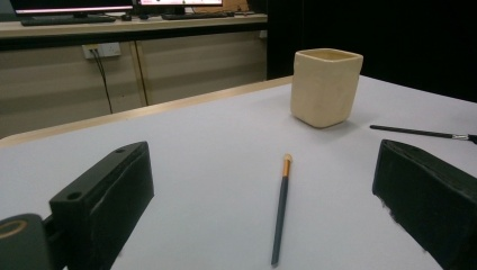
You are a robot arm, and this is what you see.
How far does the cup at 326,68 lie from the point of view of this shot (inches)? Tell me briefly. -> In this image, the depth of the cup at 326,68 is roughly 13.6 in.
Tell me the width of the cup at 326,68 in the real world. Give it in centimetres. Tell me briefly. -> The real-world width of the cup at 326,68 is close to 9.8 cm.
